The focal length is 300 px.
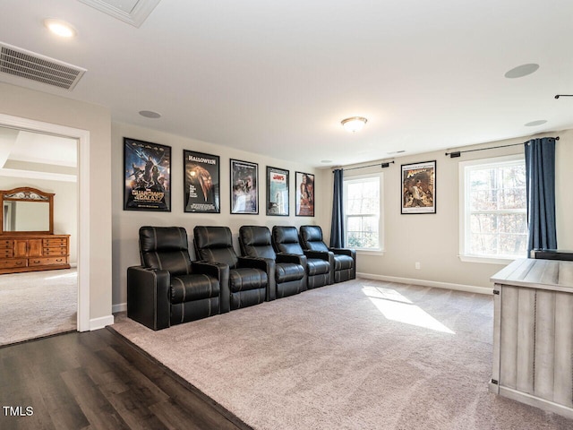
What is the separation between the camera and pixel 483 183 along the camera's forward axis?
5012 millimetres

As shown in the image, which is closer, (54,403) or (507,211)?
(54,403)

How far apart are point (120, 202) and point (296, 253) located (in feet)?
9.51

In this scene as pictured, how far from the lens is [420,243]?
558 cm

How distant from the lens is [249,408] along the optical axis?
1.79 metres

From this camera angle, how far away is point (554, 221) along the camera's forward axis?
13.6 feet

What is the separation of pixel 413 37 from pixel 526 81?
1.48 meters

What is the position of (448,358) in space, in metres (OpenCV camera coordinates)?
(1.34, 1.19, 2.48)

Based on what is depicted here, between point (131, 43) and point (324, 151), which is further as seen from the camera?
point (324, 151)

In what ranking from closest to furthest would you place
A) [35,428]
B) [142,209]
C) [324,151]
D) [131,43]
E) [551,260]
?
[35,428] → [131,43] → [551,260] → [142,209] → [324,151]

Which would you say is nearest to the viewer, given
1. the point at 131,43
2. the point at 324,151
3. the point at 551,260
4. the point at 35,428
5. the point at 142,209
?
the point at 35,428

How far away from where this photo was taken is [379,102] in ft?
10.7

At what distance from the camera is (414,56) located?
2.38 metres

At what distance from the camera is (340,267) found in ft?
18.6

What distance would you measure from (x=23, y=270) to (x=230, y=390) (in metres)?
7.79

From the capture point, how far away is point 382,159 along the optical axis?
604cm

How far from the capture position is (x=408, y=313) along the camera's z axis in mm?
3715

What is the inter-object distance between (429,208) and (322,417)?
4.65 metres

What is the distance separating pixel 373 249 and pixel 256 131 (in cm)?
353

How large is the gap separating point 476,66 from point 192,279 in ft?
11.3

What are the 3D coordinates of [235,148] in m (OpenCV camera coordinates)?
(-0.88, -1.16, 5.22)

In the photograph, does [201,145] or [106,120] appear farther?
[201,145]

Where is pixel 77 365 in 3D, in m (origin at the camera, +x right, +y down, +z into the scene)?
(-1.64, 1.18, 2.36)
